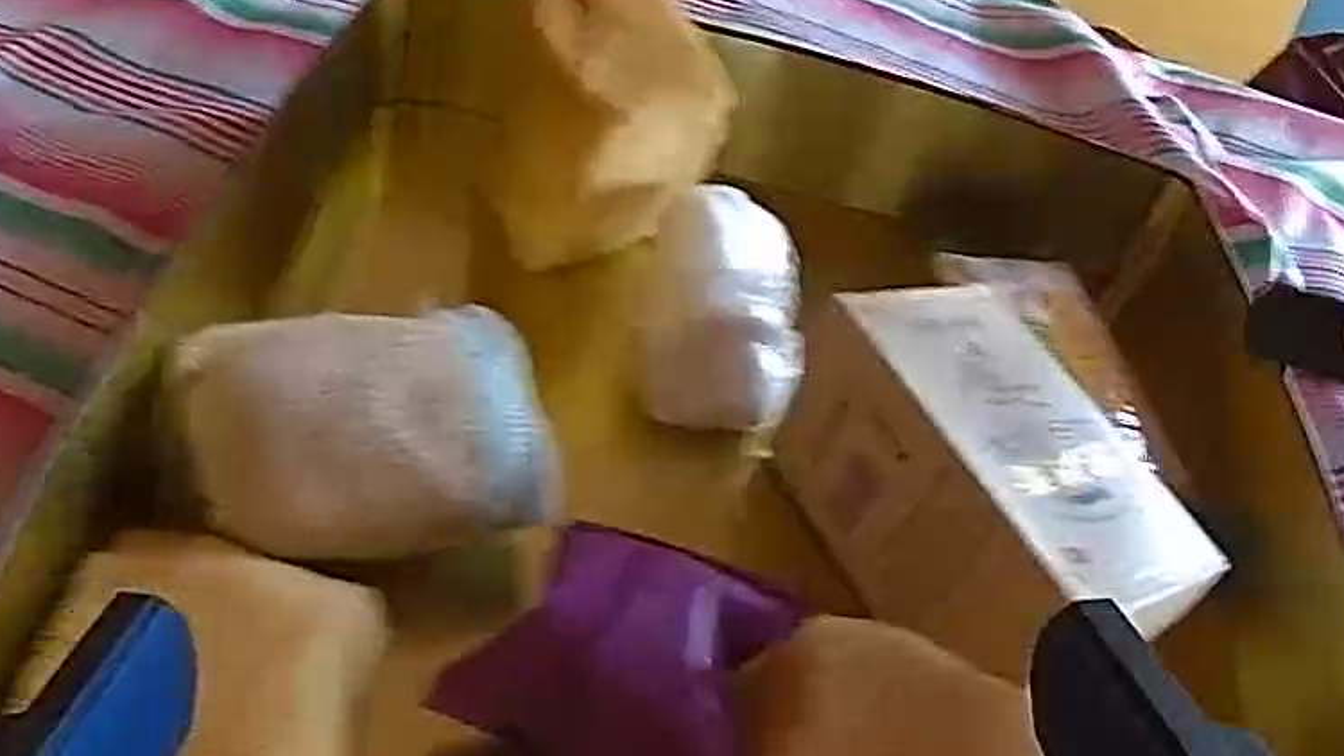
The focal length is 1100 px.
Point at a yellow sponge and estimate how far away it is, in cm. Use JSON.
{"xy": [622, 99], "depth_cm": 27.0}
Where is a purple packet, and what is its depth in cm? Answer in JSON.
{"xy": [603, 681], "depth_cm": 18.1}
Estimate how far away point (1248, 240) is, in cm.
37.3
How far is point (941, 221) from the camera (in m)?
0.36
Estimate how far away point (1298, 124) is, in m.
0.57
